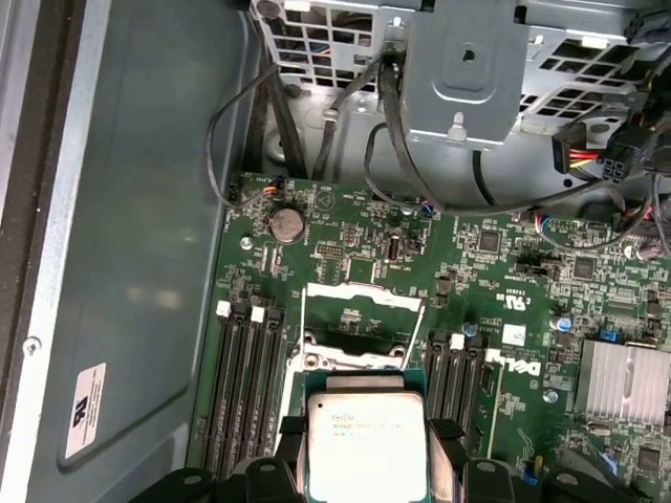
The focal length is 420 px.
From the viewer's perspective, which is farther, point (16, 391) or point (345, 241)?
point (345, 241)

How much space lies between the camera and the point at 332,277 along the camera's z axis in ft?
0.83

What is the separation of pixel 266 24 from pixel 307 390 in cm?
17.5

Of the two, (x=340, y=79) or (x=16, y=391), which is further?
(x=340, y=79)

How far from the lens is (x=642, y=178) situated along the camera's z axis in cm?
24.9

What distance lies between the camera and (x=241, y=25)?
0.799ft

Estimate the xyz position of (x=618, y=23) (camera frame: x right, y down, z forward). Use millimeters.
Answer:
(119, -99, 173)

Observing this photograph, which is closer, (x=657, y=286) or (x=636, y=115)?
(x=636, y=115)

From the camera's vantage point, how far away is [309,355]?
0.803ft

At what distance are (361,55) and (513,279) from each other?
6.13 inches

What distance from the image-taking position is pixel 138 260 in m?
0.17

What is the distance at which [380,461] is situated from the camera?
143mm

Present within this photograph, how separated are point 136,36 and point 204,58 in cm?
6.4

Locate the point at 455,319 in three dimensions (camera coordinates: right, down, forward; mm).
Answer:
(72, 37, 249)

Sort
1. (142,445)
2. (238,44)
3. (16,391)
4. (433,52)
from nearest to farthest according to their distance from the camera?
(16,391)
(433,52)
(142,445)
(238,44)

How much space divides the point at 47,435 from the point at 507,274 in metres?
0.23

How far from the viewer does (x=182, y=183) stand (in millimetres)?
197

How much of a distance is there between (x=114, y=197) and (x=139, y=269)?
0.04 metres

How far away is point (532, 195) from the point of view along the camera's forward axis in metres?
0.26

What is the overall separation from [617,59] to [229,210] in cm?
21.8

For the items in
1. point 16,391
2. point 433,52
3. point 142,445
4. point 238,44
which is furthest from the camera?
point 238,44

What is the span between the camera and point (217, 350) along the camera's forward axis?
10.04 inches

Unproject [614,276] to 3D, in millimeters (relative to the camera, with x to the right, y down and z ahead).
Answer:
(167, 11, 246)
